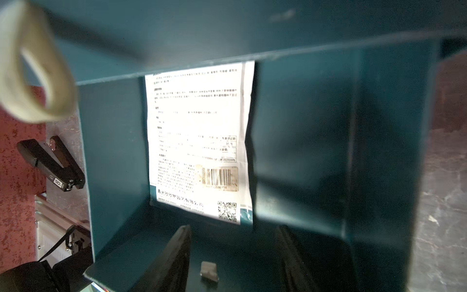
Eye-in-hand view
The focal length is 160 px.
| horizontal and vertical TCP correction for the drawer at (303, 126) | right 49 millimeters, up 48 millimeters |
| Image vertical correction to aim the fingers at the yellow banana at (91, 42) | no yellow banana in this image |
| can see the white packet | 1 |
